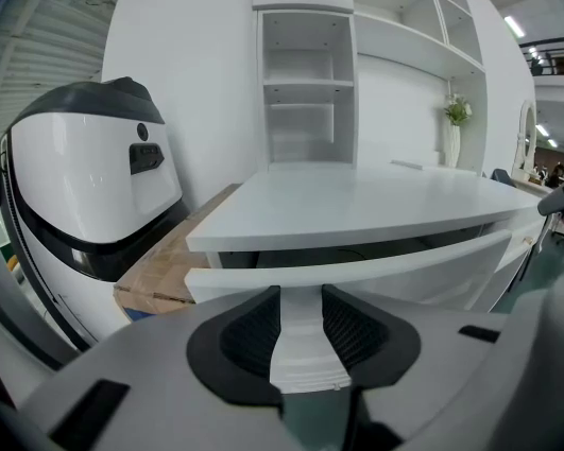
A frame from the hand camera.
the surface at (245, 115) vs the surface at (296, 89) closest: surface at (296, 89)
the surface at (290, 317) vs the surface at (341, 201) closest: surface at (290, 317)
the surface at (283, 272) vs the surface at (339, 118) closest: surface at (283, 272)
dist the surface at (290, 317) to the surface at (283, 272) (centimeters): 4.0
the surface at (394, 136) range from camera (centimeters): 56.5
